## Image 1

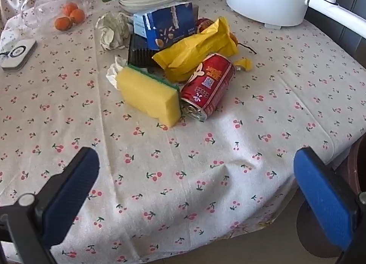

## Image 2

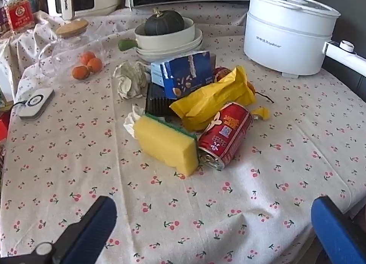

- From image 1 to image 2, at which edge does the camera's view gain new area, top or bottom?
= top
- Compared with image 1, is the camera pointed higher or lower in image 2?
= higher
